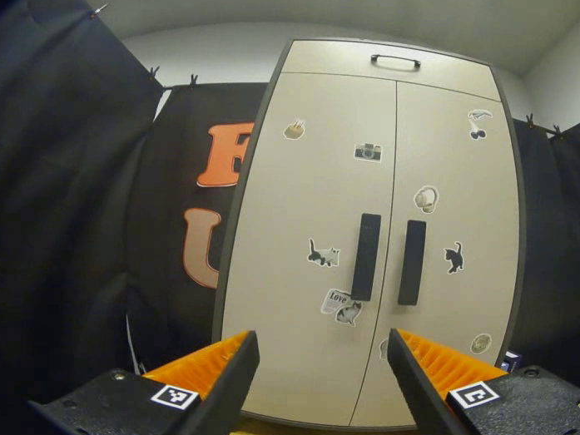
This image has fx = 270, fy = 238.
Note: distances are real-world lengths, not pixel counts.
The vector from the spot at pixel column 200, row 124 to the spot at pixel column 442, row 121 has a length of 96 centimeters.
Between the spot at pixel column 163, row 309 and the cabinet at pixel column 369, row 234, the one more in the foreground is the cabinet at pixel column 369, row 234.
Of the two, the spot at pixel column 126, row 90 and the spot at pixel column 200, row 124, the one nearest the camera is the spot at pixel column 126, row 90.
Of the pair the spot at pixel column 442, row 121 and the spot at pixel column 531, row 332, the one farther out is the spot at pixel column 531, row 332.
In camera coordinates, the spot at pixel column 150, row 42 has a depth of 151 centimeters.
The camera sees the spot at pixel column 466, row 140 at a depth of 41 centimeters.
